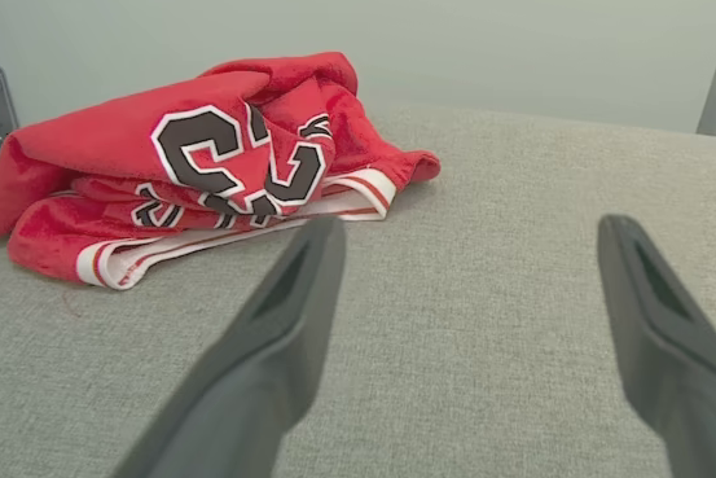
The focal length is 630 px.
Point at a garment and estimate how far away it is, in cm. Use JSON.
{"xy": [201, 163], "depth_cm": 32.0}
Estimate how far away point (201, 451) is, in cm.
6.5
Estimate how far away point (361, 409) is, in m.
0.263
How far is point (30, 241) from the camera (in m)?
0.315
